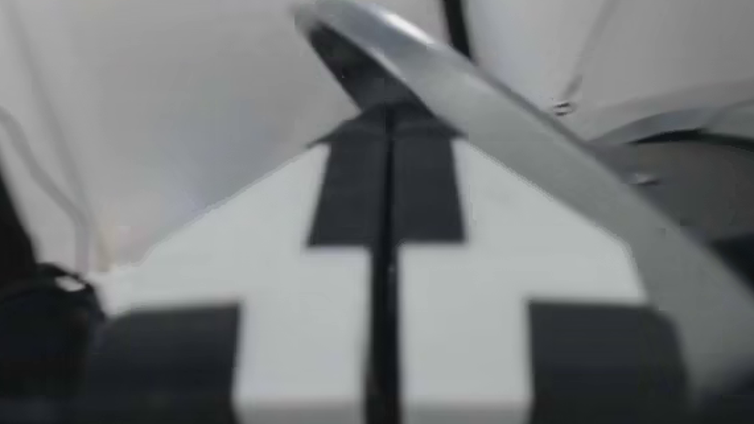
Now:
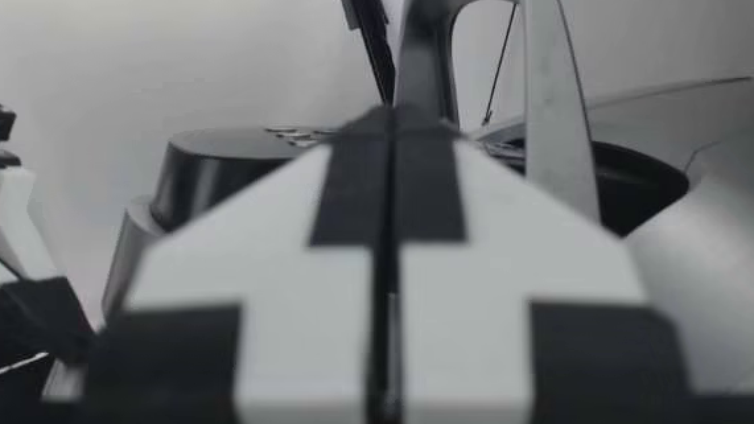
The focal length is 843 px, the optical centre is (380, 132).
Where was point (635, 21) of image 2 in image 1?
out of view
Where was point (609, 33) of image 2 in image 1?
[745, 0]
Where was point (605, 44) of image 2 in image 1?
[737, 12]
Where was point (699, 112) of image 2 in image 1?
out of view
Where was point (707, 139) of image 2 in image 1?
out of view
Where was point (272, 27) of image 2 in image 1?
out of view
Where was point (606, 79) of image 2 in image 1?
[733, 53]
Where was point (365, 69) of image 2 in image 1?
[433, 18]
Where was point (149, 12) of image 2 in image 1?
out of view
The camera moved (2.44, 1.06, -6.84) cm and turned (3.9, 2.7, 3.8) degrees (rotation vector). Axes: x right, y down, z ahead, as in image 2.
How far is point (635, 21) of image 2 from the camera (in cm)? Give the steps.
Same point in image 1: out of view, so can't triangulate
Depth by eye ≈ 49.7 cm
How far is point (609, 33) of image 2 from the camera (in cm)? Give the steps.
Same point in image 1: (745, 0)
Lens distortion: small
Corrected for the turn = (745, 0) rotated by (-3.9, -2.7, -3.8) degrees = (688, 38)
Disparity in x = 688 - 609 = 79 px
Pixels from centre = 688 - 380 = 308 px
Depth = (focal length * move right - pixels from centre * move ahead) / disparity = (843 * 2.44 - 308 * (-6.84)) / 79 = (2056.92 - (-2106.72)) / 79 = 4163.64 / 79 = 52.7 cm
